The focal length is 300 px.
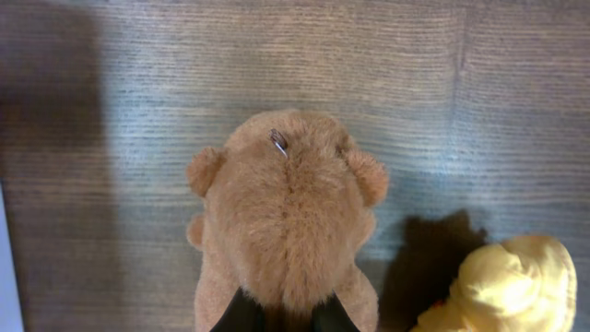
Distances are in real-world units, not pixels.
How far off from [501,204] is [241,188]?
0.505 ft

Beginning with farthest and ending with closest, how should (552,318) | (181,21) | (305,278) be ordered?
1. (181,21)
2. (552,318)
3. (305,278)

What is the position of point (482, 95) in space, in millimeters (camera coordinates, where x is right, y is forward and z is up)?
(100, 156, 37)

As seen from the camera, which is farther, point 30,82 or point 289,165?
point 30,82

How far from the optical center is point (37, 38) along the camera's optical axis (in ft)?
0.475

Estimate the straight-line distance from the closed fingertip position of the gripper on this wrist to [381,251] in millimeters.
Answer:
86

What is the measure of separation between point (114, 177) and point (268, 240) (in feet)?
0.397

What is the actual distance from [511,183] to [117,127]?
21.1cm

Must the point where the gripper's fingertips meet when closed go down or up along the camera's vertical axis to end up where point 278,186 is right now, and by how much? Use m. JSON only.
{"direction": "up", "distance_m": 0.029}

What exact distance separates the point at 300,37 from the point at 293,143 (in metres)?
0.081

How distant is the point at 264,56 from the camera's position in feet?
0.491

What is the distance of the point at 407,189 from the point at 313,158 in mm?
94

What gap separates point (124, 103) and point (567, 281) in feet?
0.703

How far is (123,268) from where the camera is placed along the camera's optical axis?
16.0 centimetres

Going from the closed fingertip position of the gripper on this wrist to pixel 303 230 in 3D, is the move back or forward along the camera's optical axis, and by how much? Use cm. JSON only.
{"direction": "back", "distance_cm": 2.3}

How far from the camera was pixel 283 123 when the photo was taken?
0.100 meters

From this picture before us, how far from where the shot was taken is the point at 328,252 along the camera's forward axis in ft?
0.235

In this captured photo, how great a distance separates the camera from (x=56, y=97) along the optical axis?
0.148m

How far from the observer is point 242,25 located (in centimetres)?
14.7

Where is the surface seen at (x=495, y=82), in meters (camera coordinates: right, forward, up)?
(0.107, 0.155, 0.043)

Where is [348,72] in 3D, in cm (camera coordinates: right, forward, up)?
(2.8, 15.2, 4.7)

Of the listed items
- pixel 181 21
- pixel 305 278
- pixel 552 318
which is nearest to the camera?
pixel 305 278

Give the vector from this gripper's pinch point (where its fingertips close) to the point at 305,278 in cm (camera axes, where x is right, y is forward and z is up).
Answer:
(0.3, -2.7, 0.9)

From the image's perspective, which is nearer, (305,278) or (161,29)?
(305,278)

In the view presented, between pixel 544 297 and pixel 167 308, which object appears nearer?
pixel 544 297

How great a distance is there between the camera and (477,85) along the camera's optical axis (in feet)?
0.509

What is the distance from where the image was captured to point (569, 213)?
0.544 ft
